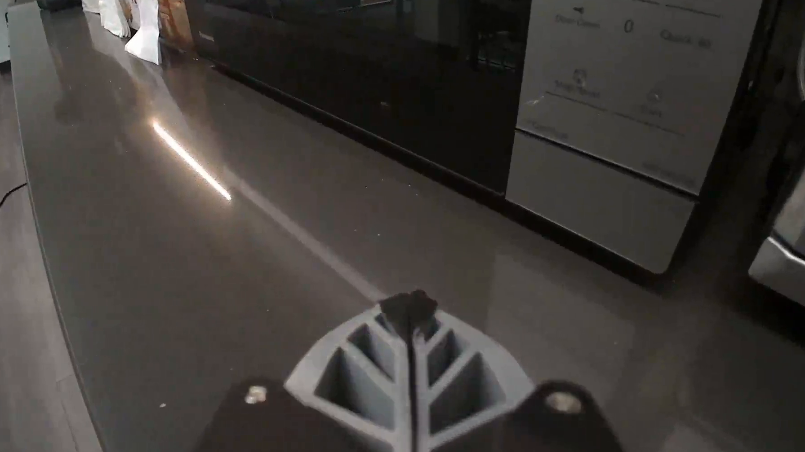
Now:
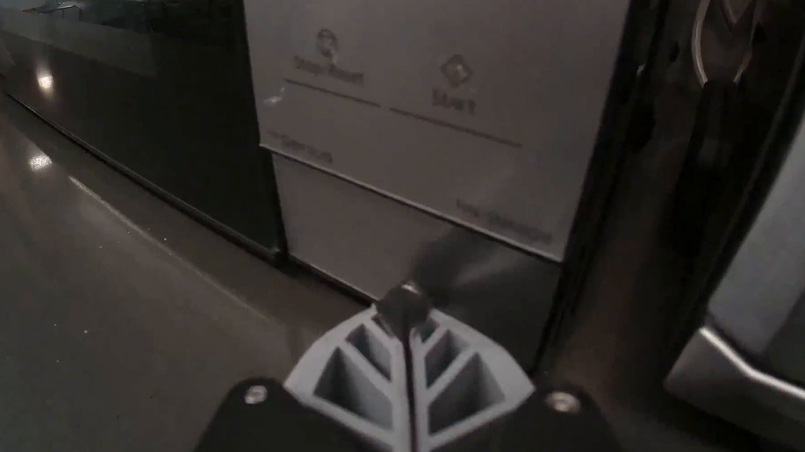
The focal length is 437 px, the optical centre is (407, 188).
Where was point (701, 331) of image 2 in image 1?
[768, 239]
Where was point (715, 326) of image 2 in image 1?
[774, 234]
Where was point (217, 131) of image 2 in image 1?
[478, 116]
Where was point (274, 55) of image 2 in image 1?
[541, 78]
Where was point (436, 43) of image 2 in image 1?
[646, 82]
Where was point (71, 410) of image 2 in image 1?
[391, 272]
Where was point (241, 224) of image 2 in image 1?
[478, 176]
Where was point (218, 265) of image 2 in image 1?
[454, 203]
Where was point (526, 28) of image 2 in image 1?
[692, 81]
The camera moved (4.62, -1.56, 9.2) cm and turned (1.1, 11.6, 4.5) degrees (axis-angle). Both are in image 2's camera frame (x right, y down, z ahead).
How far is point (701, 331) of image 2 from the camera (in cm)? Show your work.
In image 1: (768, 239)
Lens distortion: too large to triangulate
Depth by eye ≈ 7.9 cm
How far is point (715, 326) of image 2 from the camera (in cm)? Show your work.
In image 1: (774, 234)
Lens distortion: too large to triangulate
Depth by eye ≈ 7.8 cm
